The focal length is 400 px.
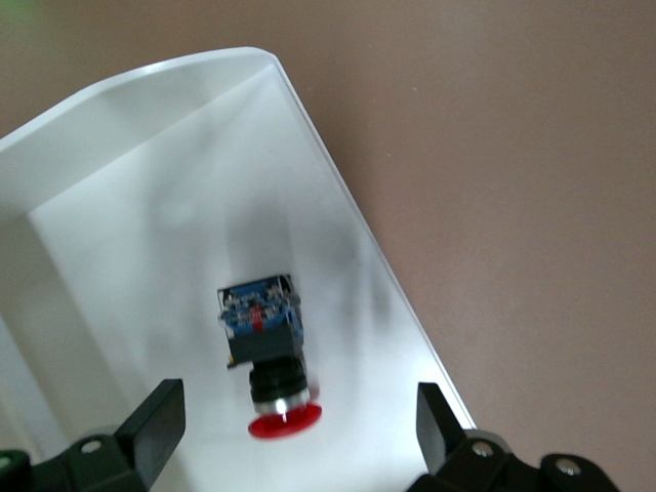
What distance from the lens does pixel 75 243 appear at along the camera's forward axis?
237mm

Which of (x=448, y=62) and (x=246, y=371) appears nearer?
(x=246, y=371)

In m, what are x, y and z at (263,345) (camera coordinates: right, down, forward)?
(-0.032, 0.048, 0.193)

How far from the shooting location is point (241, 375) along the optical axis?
0.225 meters

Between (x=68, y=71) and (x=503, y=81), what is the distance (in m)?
0.426

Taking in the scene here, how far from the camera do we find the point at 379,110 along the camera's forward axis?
0.361 metres

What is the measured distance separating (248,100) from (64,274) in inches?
5.99

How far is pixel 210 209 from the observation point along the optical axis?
0.228m

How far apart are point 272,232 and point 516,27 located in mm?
296

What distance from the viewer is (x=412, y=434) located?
0.212 metres

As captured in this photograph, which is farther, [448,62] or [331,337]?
[448,62]

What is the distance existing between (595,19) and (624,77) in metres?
0.056

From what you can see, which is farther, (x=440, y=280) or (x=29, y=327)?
(x=440, y=280)

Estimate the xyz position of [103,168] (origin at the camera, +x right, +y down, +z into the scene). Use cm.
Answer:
(-13.7, -4.8, 23.7)

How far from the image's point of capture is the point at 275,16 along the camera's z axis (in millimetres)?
374

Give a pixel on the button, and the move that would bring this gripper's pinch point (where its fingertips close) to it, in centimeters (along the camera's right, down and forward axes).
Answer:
(264, 343), offset (-2.1, -1.3, 3.0)

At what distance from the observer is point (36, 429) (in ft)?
0.707

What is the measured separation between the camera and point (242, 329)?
0.640 feet
